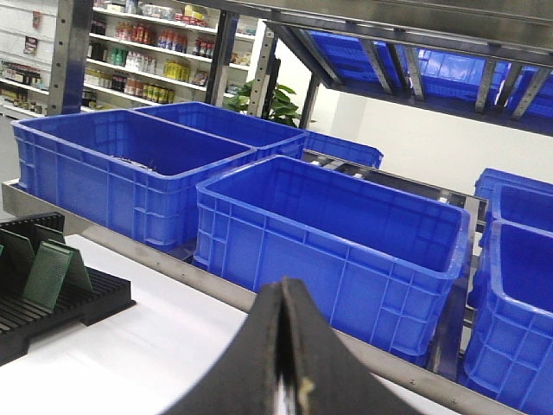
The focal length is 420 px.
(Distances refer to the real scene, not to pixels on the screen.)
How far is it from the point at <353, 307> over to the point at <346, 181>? Somewhere around 34.1 cm.
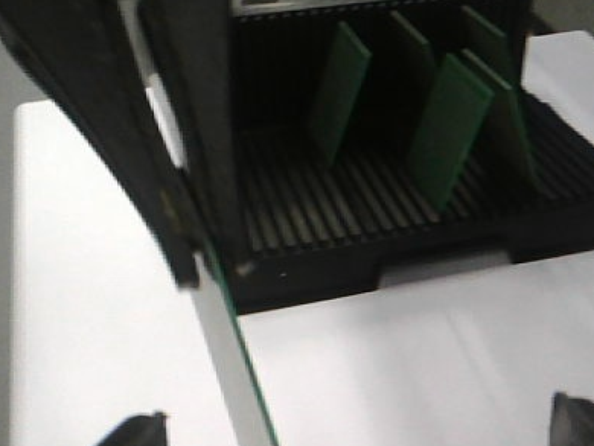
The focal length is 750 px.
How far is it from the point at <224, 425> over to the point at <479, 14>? Somewhere around 33.3 cm.
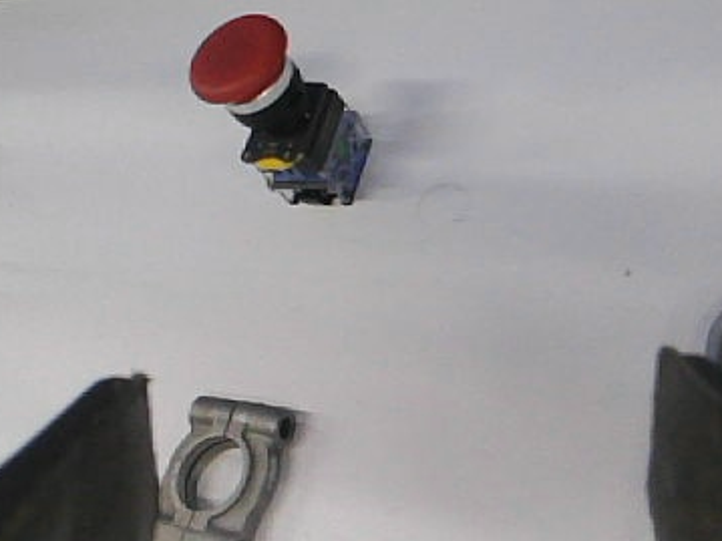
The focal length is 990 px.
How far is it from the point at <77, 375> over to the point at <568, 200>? Somewhere around 20.6 cm.
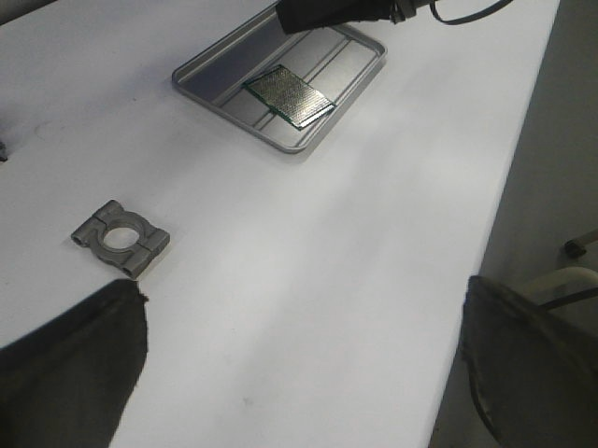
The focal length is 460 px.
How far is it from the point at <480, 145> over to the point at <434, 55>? Somewhere around 15.8 cm.
